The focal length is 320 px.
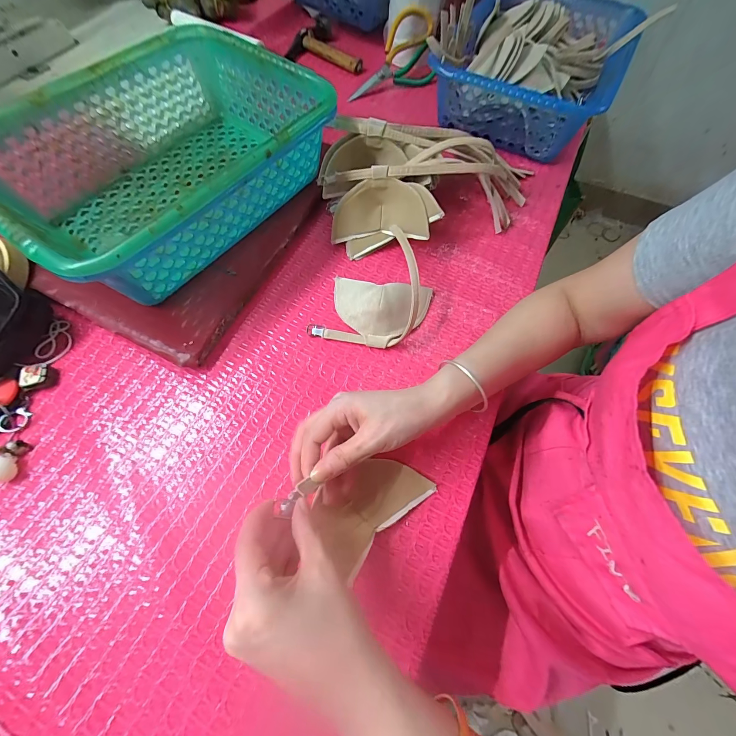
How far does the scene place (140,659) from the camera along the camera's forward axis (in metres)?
0.250

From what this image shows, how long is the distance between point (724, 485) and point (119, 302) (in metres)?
0.536

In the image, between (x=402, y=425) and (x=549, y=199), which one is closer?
(x=402, y=425)

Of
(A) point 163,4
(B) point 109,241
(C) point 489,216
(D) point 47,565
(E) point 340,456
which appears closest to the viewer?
(E) point 340,456

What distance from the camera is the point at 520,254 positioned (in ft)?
1.425

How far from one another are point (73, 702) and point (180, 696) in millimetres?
77

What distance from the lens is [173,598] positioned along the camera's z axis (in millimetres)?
267

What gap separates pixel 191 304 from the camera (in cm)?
37.4

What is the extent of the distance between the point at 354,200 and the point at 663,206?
1841mm

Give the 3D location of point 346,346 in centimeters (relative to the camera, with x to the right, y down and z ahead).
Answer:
(-2.5, -2.5, 37.0)

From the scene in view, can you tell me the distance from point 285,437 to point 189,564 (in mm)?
132

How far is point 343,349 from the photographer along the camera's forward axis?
36.8cm

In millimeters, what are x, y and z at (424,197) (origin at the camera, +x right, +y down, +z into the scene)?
(68, -204, 383)

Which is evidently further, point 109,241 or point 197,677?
point 109,241

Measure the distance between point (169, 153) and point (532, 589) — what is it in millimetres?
729

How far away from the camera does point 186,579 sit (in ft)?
0.895

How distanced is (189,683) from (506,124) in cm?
74.4

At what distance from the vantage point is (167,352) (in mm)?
351

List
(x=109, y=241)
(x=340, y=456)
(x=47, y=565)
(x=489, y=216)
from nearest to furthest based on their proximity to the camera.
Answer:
(x=340, y=456), (x=47, y=565), (x=109, y=241), (x=489, y=216)

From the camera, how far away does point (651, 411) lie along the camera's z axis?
0.215m

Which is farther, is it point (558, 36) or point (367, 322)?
point (558, 36)

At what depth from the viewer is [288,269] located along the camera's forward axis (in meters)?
0.419

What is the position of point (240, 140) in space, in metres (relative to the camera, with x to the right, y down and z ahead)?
(-0.191, -0.339, 0.476)
